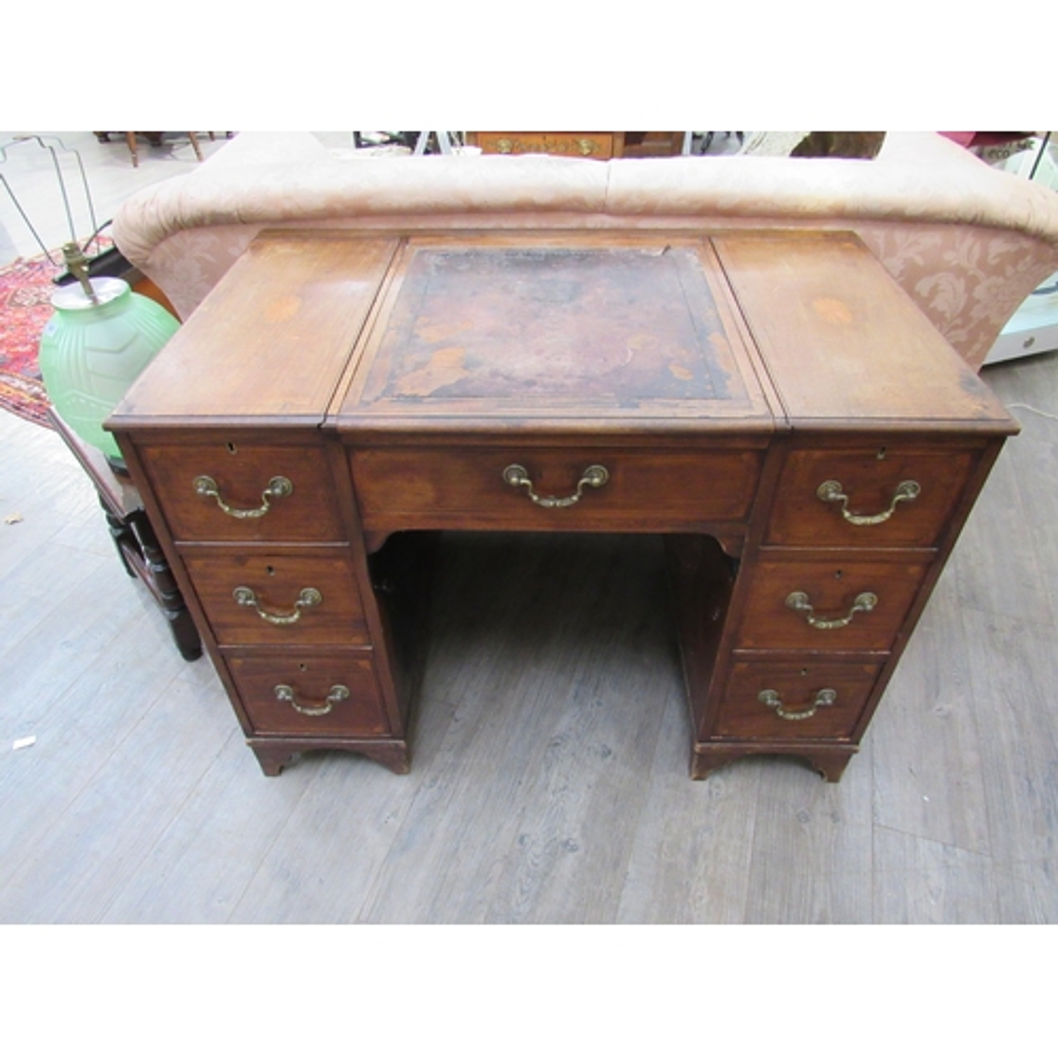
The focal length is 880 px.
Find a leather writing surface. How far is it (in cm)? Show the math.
Location: (555, 333)
Edges: (373, 333), (741, 337)
Span in pixels = sqrt((741 - 373)^2 + (337 - 333)^2) = 368 px
Physical span: about 50.3 cm
Distance = focal length * physical span / span in pixels = 880 * 50.3 / 368 = 120.3 cm
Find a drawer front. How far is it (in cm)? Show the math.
Location: (551, 487)
Edges: (356, 487), (754, 487)
Span in pixels = 754 - 356 = 398 px
Physical span: about 51.8 cm
Distance = focal length * physical span / span in pixels = 880 * 51.8 / 398 = 114.5 cm
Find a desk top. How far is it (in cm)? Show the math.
Location: (561, 339)
Edges: (174, 339), (949, 345)
Span in pixels = sqrt((949 - 174)^2 + (345 - 339)^2) = 775 px
Physical span: about 105.1 cm
Distance = focal length * physical span / span in pixels = 880 * 105.1 / 775 = 119.3 cm
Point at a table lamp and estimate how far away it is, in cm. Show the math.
Location: (98, 350)
Edges: (89, 443), (106, 278)
Span in pixels = sqrt((106 - 89)^2 + (443 - 278)^2) = 166 px
Physical span: about 27.7 cm
Distance = focal length * physical span / span in pixels = 880 * 27.7 / 166 = 146.8 cm
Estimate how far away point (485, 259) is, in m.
1.373
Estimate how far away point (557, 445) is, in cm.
109.6
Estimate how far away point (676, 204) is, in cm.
142.4
